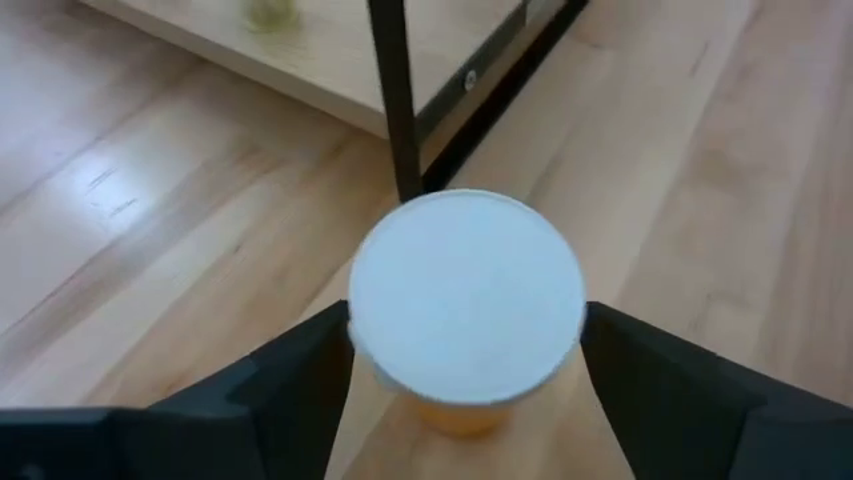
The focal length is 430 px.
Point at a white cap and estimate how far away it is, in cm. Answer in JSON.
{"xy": [469, 302], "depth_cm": 8.1}
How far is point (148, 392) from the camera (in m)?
0.141
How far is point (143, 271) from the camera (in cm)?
16.3
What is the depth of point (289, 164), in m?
0.186
